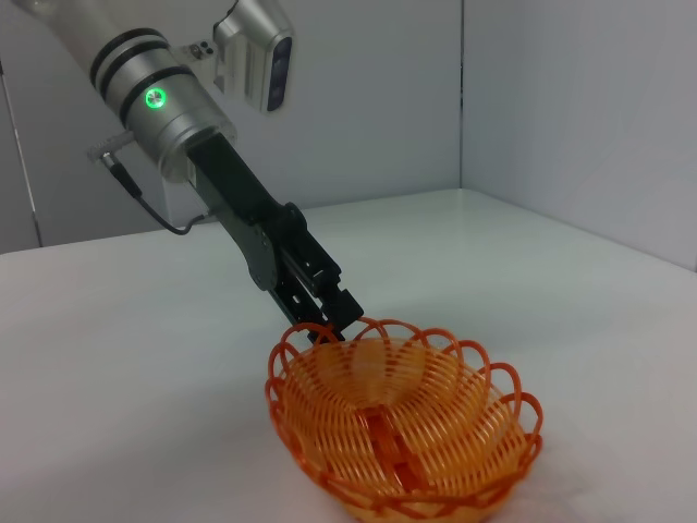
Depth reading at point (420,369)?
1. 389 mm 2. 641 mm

1. 389 mm

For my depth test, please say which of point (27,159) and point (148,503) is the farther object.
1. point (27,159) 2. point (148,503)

1. point (27,159)

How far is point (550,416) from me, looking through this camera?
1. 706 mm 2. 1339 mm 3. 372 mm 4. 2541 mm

3. 372 mm

